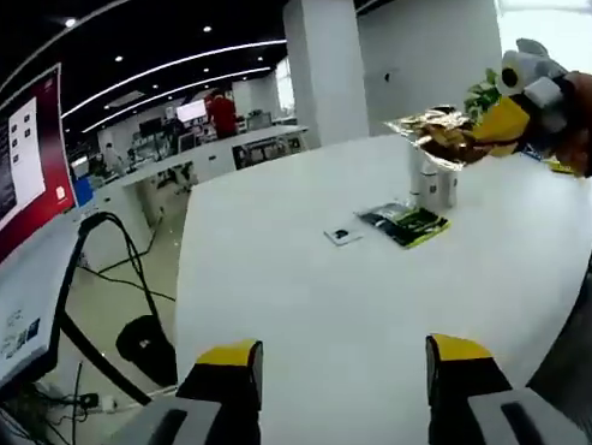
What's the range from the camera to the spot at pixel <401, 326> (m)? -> 0.244m.
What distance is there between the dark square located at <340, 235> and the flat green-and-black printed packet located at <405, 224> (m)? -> 0.120m.
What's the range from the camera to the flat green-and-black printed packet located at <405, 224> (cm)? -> 42.5cm.
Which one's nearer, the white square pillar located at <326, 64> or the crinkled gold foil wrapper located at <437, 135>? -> The crinkled gold foil wrapper.
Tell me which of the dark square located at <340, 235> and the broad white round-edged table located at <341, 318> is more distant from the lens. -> The dark square.
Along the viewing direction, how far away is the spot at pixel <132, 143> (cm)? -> 436.4cm.
